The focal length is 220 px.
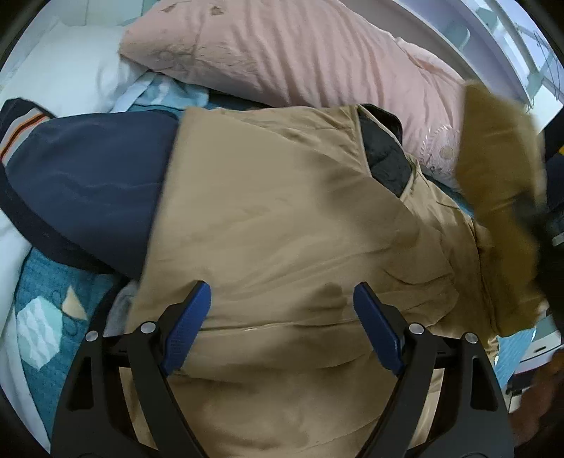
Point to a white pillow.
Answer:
[67,78]

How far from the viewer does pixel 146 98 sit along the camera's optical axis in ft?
0.81

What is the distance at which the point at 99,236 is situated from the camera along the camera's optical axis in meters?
0.12

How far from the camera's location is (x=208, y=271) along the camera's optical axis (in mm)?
115

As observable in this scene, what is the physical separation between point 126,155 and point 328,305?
209 mm

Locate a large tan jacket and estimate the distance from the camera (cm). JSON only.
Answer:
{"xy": [282, 226], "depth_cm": 14.1}

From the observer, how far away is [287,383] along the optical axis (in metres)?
0.11

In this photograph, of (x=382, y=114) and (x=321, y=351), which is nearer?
(x=321, y=351)

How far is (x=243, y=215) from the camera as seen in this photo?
0.444ft

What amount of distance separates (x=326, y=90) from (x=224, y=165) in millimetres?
202

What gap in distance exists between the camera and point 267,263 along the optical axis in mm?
129

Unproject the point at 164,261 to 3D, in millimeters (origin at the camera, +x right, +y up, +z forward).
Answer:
(-68, -19, 109)

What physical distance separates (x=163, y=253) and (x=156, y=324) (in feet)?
0.17

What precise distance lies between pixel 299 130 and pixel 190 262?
0.17m

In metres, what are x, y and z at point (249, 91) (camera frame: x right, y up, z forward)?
(-0.048, 0.192, 0.259)

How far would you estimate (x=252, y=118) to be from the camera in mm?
199

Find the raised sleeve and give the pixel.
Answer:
(501, 169)

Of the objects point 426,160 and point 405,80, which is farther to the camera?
point 426,160

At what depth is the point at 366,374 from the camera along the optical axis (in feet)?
0.41

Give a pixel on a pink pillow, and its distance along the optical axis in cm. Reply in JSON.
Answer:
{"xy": [300, 53], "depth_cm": 21.1}

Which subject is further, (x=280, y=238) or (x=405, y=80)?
(x=405, y=80)
